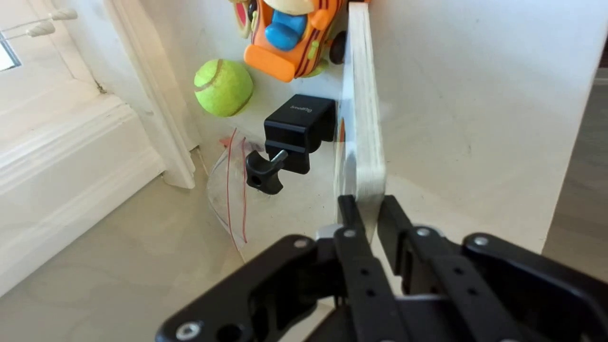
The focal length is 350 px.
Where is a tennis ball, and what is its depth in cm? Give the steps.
Location: (223, 87)
Opposite edges: (195, 88), (253, 88)
Span in pixels = 253 - 195 = 58 px
Actual span ≈ 6.4 cm
Distance = focal length × actual span / span in pixels = 350 × 6.4 / 58 = 38.6 cm
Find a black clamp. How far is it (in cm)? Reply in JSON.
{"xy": [299, 126], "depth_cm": 33.4}
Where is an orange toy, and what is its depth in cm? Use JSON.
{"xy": [294, 43], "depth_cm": 29.5}
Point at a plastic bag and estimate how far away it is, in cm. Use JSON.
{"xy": [232, 190], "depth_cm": 41.4}
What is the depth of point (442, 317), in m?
0.089
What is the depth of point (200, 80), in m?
0.380
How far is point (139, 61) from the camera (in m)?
0.401
